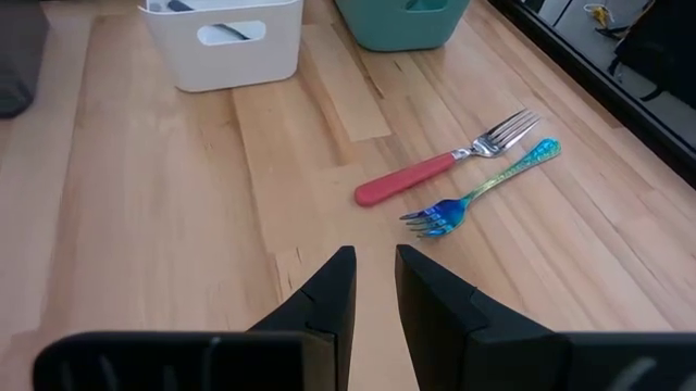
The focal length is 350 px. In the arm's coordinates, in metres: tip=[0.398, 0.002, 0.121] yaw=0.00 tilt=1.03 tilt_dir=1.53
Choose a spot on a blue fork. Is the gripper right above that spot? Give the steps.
Blue fork: pixel (433, 222)
Where the gripper would land: (347, 363)
Offset right in the picture ~ 0.066 m
Offset up in the picture ~ 0.101 m
Picture right, in the arm's axes = (cos(yaw), sin(yaw)) = (cos(0.00), sin(0.00)) = (1.000, 0.000)
Picture up, in the arm's axes = (-sin(yaw), cos(yaw)) = (0.000, 1.000)
Move = offset right * picture right + offset up * picture up = 0.066 * (1.000, 0.000) + 0.101 * (0.000, 1.000) = (0.066, 0.101) m
Goal = tip + move = (0.398, 0.002) + (0.066, 0.101) = (0.464, 0.103) m
Length of the move = sqrt(0.066**2 + 0.101**2) = 0.121 m
Lined up (within 0.02 m)? 0.121 >= 0.02, so no
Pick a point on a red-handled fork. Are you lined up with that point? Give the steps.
Red-handled fork: pixel (498, 139)
Where the gripper would land: (347, 363)
Offset right in the picture ~ 0.146 m
Offset up in the picture ~ 0.202 m
Picture right, in the arm's axes = (cos(yaw), sin(yaw)) = (cos(0.00), sin(0.00)) = (1.000, 0.000)
Picture up, in the arm's axes = (-sin(yaw), cos(yaw)) = (0.000, 1.000)
Move = offset right * picture right + offset up * picture up = 0.146 * (1.000, 0.000) + 0.202 * (0.000, 1.000) = (0.146, 0.202) m
Goal = tip + move = (0.398, 0.002) + (0.146, 0.202) = (0.544, 0.204) m
Length of the move = sqrt(0.146**2 + 0.202**2) = 0.249 m
Lined up (within 0.02 m)? 0.249 >= 0.02, so no
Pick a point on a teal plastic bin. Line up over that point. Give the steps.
Teal plastic bin: pixel (393, 25)
Where the gripper would land: (347, 363)
Offset right in the picture ~ 0.046 m
Offset up in the picture ~ 0.327 m
Picture right, in the arm's axes = (cos(yaw), sin(yaw)) = (cos(0.00), sin(0.00)) = (1.000, 0.000)
Picture up, in the arm's axes = (-sin(yaw), cos(yaw)) = (0.000, 1.000)
Move = offset right * picture right + offset up * picture up = 0.046 * (1.000, 0.000) + 0.327 * (0.000, 1.000) = (0.046, 0.327) m
Goal = tip + move = (0.398, 0.002) + (0.046, 0.327) = (0.444, 0.329) m
Length of the move = sqrt(0.046**2 + 0.327**2) = 0.330 m
Lined up already (within 0.02 m)? 0.330 >= 0.02, so no
